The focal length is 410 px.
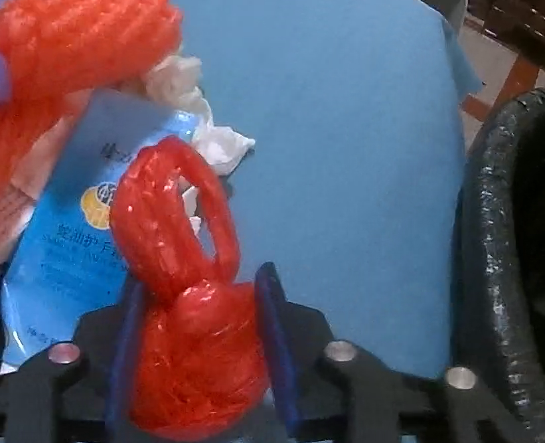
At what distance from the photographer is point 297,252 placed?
6.86 inches

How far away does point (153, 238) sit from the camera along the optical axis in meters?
0.11

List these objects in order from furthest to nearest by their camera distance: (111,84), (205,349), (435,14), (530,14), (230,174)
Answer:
1. (530,14)
2. (435,14)
3. (230,174)
4. (111,84)
5. (205,349)

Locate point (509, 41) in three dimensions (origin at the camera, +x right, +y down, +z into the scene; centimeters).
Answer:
(114.6, -77.0, 153.6)

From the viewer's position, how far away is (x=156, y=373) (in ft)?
0.33

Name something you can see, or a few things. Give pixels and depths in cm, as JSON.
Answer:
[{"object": "knotted red plastic bag", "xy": [194, 356], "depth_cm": 10.4}, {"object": "blue tube", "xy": [81, 237], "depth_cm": 12.9}]

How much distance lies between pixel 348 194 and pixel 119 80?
0.386 feet

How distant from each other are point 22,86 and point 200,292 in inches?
3.49

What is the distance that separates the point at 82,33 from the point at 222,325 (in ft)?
0.34

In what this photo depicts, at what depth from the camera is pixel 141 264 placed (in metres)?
0.11

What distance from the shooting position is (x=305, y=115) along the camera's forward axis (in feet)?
0.76

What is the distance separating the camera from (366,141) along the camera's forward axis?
0.734 feet

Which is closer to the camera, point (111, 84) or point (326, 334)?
point (326, 334)

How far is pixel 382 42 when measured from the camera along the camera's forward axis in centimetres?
30.3

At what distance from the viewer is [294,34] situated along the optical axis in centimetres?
29.3

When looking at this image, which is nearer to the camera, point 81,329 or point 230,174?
point 81,329

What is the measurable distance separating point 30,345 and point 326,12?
33.6 centimetres

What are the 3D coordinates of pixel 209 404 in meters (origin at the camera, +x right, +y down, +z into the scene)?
(-0.015, 0.051, 0.104)
